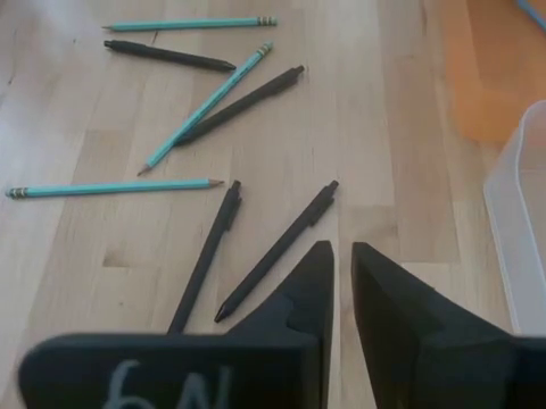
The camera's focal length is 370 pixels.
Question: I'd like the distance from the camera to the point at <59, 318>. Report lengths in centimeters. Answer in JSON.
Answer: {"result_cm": 28.6}

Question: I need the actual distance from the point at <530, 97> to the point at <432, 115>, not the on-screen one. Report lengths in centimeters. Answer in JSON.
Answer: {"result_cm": 9.9}

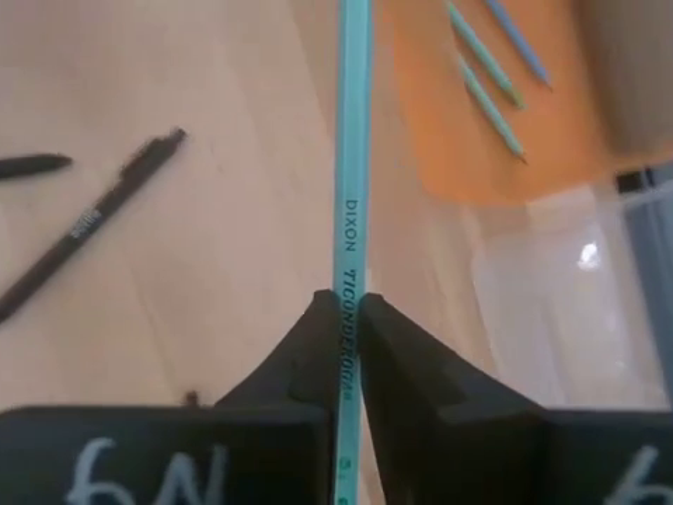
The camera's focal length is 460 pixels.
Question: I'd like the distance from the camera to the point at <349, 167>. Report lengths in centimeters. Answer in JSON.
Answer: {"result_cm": 9.7}

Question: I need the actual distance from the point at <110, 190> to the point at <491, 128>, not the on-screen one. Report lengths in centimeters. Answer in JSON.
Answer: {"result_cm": 27.0}

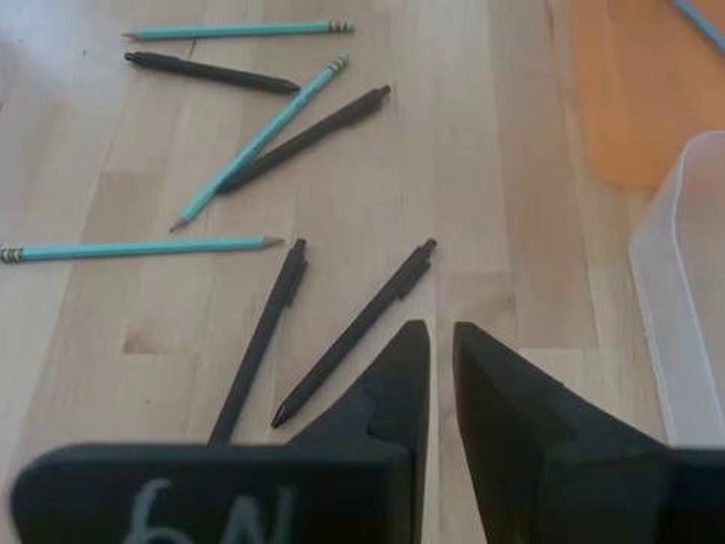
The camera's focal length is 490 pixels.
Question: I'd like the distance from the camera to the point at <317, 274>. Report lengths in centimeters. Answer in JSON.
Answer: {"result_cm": 31.2}

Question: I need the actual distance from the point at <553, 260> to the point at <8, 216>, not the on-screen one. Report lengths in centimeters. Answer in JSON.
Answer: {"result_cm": 36.6}

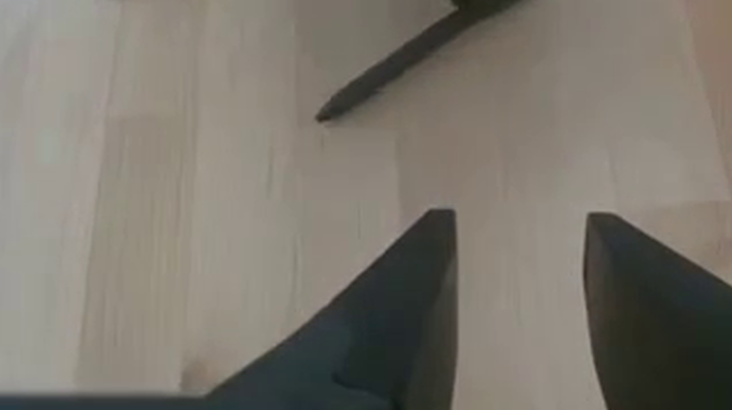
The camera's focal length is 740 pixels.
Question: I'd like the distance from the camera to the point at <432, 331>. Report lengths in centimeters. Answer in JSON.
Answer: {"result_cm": 7.7}

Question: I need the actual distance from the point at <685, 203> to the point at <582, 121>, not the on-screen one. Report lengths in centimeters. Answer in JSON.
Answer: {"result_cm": 5.8}

